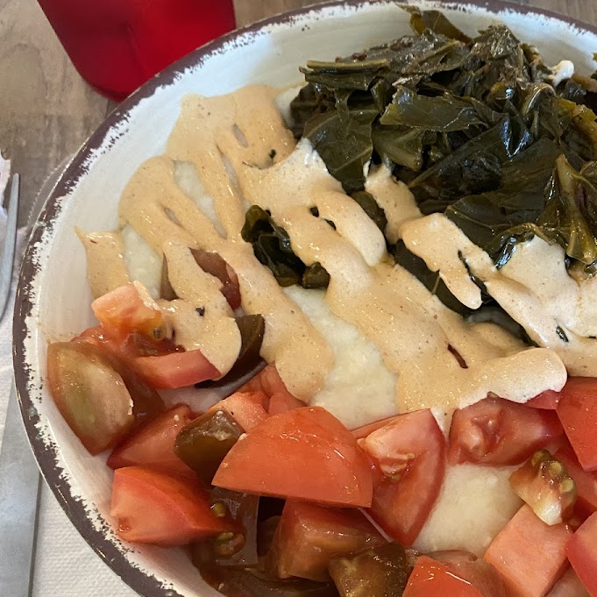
(1) For this image, determine the depth of the diced tomato at (x=300, y=461).
1. 27.1cm 2. 40.0cm
Solution: 1
(2) What's the depth of the spot at (x=373, y=335) in this frame?
1. 58.1cm 2. 31.5cm
Solution: 2
(3) Measure the straight-line distance from the diced tomato at (x=300, y=461) to the spot at (x=373, y=335).
1. 10.3cm 2. 6.0cm 3. 3.5cm 4. 17.8cm
Solution: 2
(4) For this image, is the spot at (x=437, y=427) less than 60cm away from the camera?
1. No 2. Yes
Solution: 2
(5) What depth does the camera see the spot at (x=124, y=202) at?
1. 20.5cm 2. 33.8cm 3. 12.5cm
Solution: 2
(6) Estimate, in the real 3D scene, the distance from the spot at (x=24, y=560) to the spot at (x=437, y=427).
1. 13.3cm 2. 7.4cm 3. 4.2cm 4. 2.3cm
Solution: 1
(7) Camera-to-spot at (x=24, y=560) range?
1. 48.1cm 2. 30.2cm
Solution: 2
